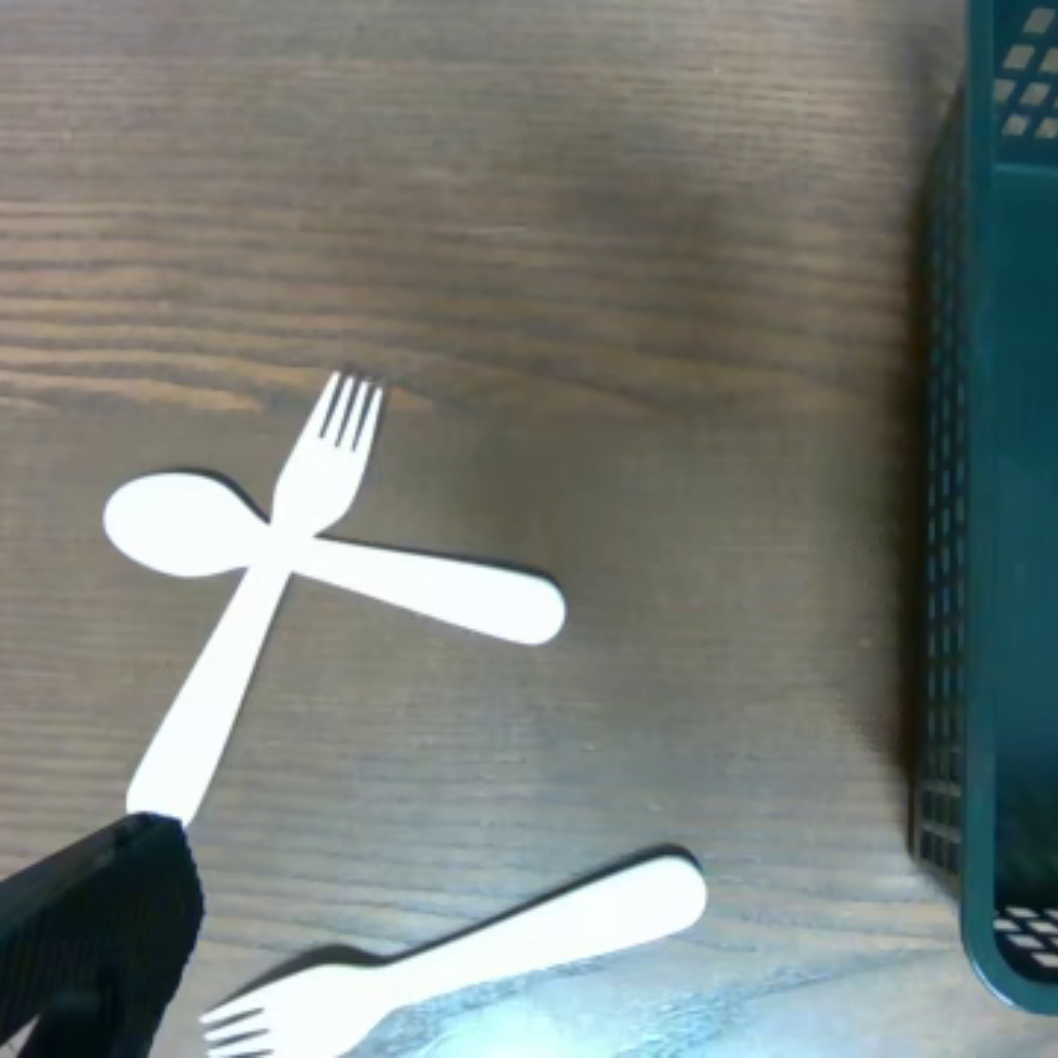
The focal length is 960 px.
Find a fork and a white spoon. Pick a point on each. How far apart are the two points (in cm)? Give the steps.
Fork: pixel (321, 471), depth ≈ 33.1 cm
White spoon: pixel (186, 527), depth ≈ 32.5 cm
Gap in the image plane ≈ 4.9 cm
Depth gap = 33.1 - 32.5 = 0.6 cm
Distance = sqrt(gap in the image plane^2 + depth gap^2) = sqrt(4.9^2 + 0.6^2) = 4.9 cm
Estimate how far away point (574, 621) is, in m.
0.323
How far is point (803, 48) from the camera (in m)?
0.374
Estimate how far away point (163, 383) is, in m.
0.337
